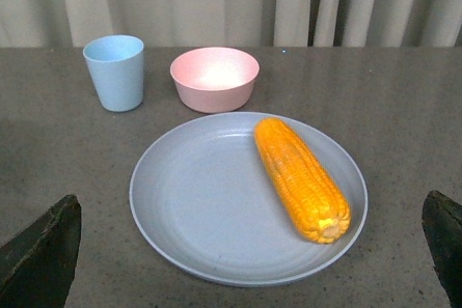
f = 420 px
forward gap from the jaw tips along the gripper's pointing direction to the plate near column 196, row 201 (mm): 232
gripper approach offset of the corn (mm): 216
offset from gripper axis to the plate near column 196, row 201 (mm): left by 28, down by 211
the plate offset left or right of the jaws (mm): left by 28
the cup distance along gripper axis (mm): 385
